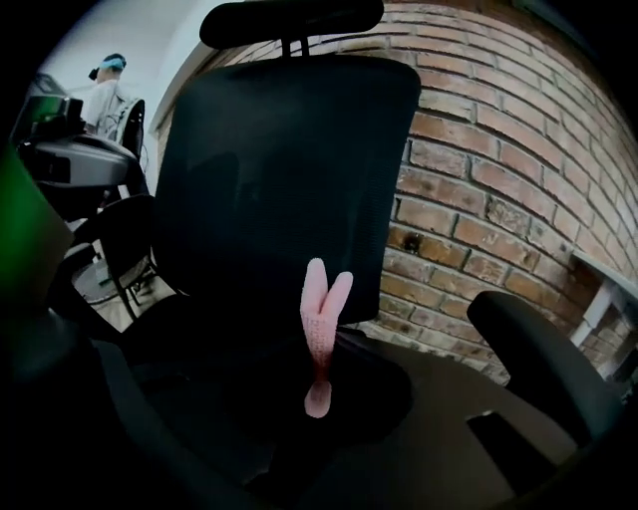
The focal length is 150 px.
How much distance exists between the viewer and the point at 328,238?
0.231 meters

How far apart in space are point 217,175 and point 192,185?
0.064 m

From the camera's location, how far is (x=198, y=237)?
0.241 m

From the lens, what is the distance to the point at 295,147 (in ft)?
0.709

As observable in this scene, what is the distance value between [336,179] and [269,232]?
0.445 feet

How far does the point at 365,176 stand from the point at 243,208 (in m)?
0.206

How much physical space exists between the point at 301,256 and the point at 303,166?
0.476 feet

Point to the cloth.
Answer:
(321, 314)

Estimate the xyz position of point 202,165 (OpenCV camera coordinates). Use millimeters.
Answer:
(-228, -172, 223)

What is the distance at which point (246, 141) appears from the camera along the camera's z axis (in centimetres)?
21.8

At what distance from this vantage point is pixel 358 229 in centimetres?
22.7

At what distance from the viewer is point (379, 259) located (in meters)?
0.233

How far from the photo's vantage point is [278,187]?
22.6 cm

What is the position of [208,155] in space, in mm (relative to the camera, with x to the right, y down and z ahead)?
(-216, -191, 221)

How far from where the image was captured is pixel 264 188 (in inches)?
8.98
